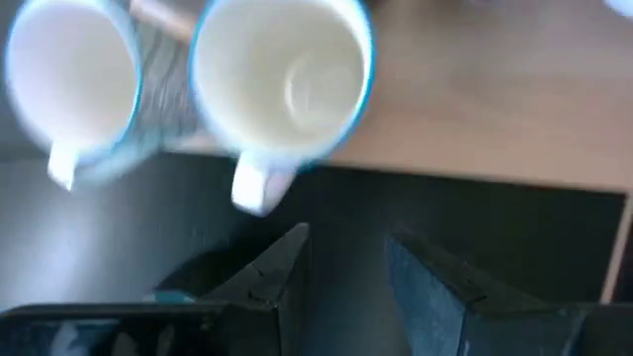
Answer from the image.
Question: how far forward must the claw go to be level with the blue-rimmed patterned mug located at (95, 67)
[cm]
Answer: About 9.4cm along the axis.

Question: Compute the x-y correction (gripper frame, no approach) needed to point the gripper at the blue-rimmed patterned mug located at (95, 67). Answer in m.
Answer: You'd move 0.138m left and 0.054m up.

